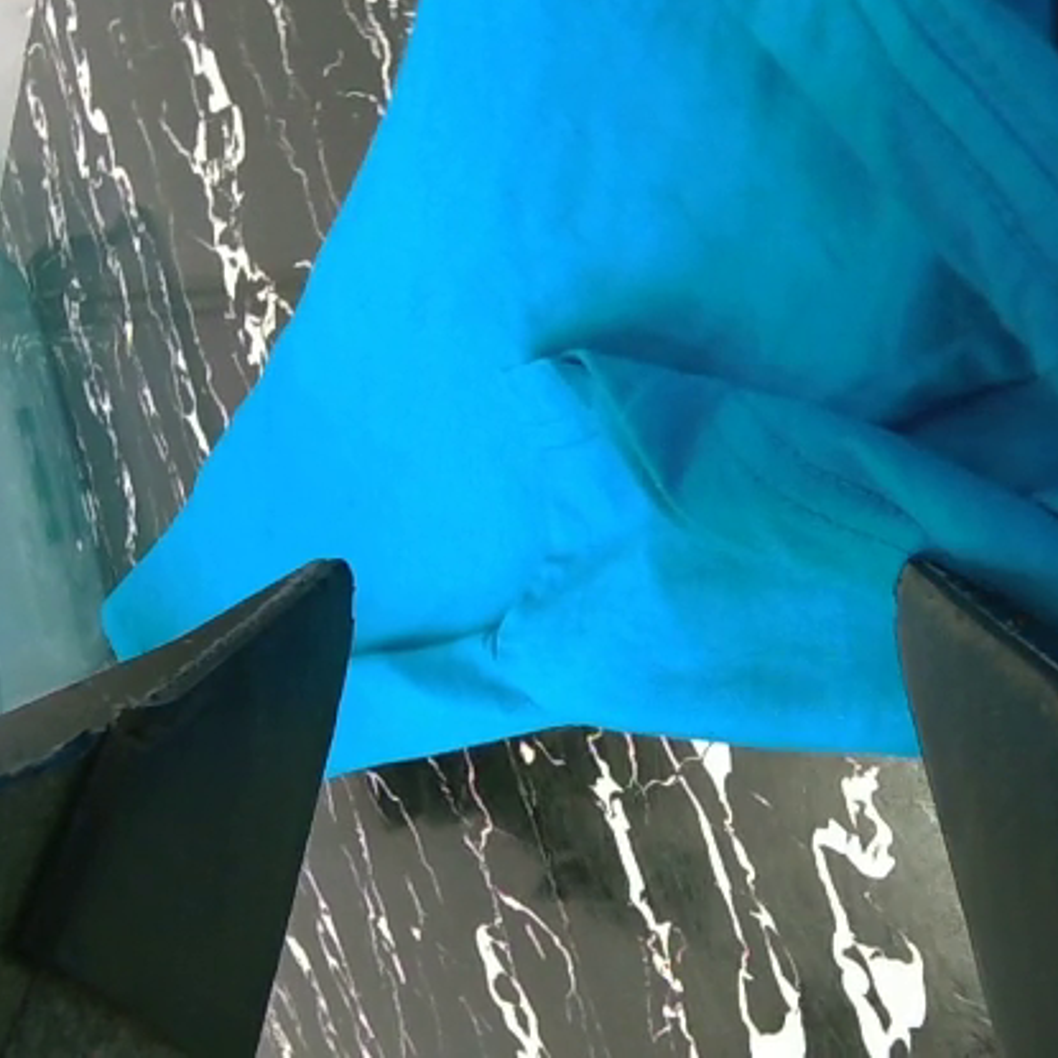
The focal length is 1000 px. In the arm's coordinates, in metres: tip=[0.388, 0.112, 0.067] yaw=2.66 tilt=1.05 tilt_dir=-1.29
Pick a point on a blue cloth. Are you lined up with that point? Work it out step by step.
Blue cloth: pixel (840, 205)
Where the gripper would land if it went straight down: (726, 558)
Error right in the image ≈ 0.017 m
Error up in the image ≈ 0.055 m
Image right, in the arm's axes = (cos(yaw), sin(yaw)) = (cos(2.66), sin(2.66)) = (-0.886, 0.463)
Image up, in the arm's axes = (-sin(yaw), cos(yaw)) = (-0.463, -0.886)
Move = error right × image right + error up × image up = 0.017 × (-0.886, 0.463) + 0.055 × (-0.463, -0.886) = (-0.041, -0.041) m
Target = tip + move = (0.388, 0.112) + (-0.041, -0.041) = (0.347, 0.071) m
Distance to move = √((-0.041)² + (-0.041)²) = 0.058 m
Lined up (within 0.02 m)? 0.058 ≥ 0.02, so no
